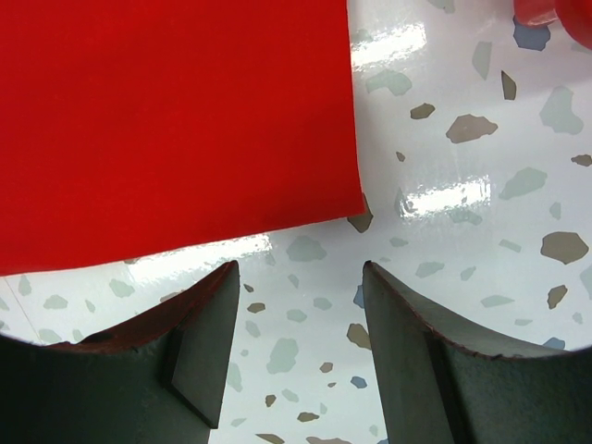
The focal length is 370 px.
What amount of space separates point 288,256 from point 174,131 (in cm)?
8.3

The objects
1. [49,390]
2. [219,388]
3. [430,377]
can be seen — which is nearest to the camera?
[49,390]

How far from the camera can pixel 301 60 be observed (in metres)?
0.156

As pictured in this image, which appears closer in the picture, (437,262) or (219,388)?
(219,388)

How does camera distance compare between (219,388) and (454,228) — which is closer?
(219,388)

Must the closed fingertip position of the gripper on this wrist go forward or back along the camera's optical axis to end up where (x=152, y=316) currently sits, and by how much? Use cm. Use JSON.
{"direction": "back", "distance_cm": 6.0}

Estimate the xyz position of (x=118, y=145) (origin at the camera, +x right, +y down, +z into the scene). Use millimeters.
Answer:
(-91, -40, 178)

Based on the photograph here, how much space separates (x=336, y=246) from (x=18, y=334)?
0.694 ft

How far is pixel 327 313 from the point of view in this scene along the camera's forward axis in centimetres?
19.7

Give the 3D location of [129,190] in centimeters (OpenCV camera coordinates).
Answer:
(-8.9, -1.9, 18.4)

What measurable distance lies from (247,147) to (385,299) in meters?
0.098

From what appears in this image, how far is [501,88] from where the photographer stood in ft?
0.502

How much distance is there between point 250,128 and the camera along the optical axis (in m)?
0.168

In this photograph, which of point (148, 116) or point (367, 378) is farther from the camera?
point (367, 378)

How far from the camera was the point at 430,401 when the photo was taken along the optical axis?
73mm

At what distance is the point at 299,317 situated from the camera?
0.201 metres

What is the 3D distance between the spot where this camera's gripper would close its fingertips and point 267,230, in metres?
0.040

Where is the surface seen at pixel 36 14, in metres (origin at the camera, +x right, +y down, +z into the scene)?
(-0.122, -0.097, 0.164)

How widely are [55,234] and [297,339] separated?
0.477 ft

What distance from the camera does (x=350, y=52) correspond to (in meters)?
0.153

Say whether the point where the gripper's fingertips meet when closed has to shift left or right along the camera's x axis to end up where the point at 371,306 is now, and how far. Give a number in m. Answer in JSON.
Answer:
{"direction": "right", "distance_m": 0.027}

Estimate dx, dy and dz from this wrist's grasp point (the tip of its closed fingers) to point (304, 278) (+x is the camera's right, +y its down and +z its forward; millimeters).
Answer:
(2, 9, 43)

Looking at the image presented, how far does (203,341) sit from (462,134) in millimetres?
136

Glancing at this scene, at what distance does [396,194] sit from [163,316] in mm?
121

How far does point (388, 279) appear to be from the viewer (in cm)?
12.1

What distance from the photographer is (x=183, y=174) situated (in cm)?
17.8

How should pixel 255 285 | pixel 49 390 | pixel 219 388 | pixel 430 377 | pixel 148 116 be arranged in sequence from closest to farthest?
pixel 49 390 < pixel 430 377 < pixel 219 388 < pixel 148 116 < pixel 255 285
